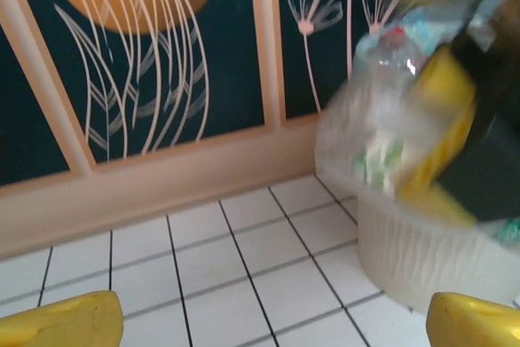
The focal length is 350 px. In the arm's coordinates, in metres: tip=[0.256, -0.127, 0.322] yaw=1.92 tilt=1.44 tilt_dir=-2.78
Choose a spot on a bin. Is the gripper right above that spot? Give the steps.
Bin: at (430, 250)
Where the gripper would land: below the picture
Offset right in the picture ≈ 0.163 m
Offset up in the picture ≈ 0.224 m
Picture right, in the arm's axes = (cos(yaw), sin(yaw)) = (cos(1.92), sin(1.92)) = (-0.342, 0.940)
Picture up, in the arm's axes = (-sin(yaw), cos(yaw)) = (-0.940, -0.342)
Move = offset right × picture right + offset up × picture up = 0.163 × (-0.342, 0.940) + 0.224 × (-0.940, -0.342) = (-0.266, 0.077) m
Target = tip + move = (0.256, -0.127) + (-0.266, 0.077) = (-0.010, -0.050) m
Distance to move = √((-0.266)² + 0.077²) = 0.277 m
Lined up (within 0.02 m)? 0.277 ≥ 0.02, so no
